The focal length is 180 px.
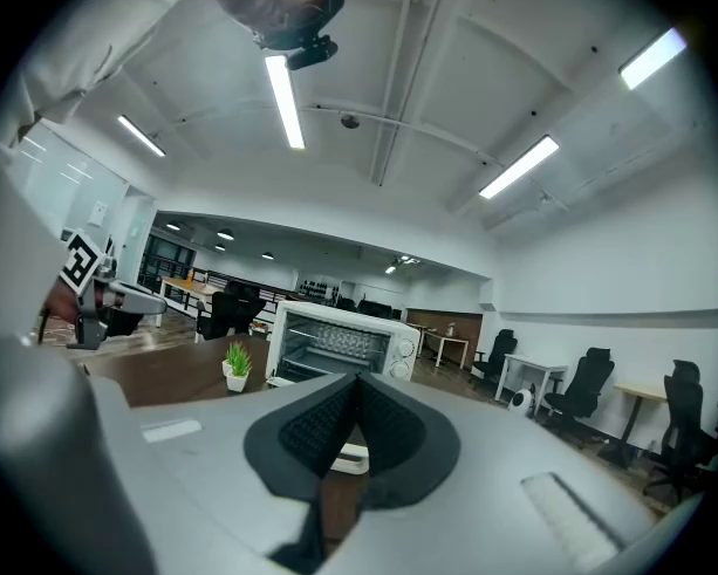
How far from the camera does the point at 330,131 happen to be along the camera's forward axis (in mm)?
2099

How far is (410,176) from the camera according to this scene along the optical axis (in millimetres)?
2718

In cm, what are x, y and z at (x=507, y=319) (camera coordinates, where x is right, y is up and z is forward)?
(272.4, -58.2, 266.4)

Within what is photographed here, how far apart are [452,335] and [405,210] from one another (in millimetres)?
3307

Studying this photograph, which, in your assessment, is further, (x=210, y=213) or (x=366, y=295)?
(x=366, y=295)

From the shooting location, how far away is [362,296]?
4.496 m

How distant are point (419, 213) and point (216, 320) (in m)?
3.412

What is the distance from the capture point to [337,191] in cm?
294.1

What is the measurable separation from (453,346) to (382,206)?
384.9 cm

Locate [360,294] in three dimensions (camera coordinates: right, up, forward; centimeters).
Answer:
(3.1, -18.0, 450.0)

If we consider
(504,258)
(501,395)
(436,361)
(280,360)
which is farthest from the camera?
(436,361)

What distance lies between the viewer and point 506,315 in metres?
2.701

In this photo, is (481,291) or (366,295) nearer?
(481,291)

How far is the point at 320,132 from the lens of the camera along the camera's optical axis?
2141 mm

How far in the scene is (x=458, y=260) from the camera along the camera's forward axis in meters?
3.026

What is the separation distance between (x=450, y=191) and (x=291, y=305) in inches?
136.11

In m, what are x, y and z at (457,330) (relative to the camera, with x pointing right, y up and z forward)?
(2.516, -1.111, 4.128)

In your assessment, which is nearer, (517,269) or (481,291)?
(517,269)

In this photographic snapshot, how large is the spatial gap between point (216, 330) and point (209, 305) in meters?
0.623

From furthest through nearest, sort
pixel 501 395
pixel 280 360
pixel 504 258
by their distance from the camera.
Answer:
pixel 504 258 → pixel 501 395 → pixel 280 360

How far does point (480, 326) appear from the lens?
341.0 cm

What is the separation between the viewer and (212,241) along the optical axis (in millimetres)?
4219

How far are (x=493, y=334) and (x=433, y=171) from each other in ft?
10.426
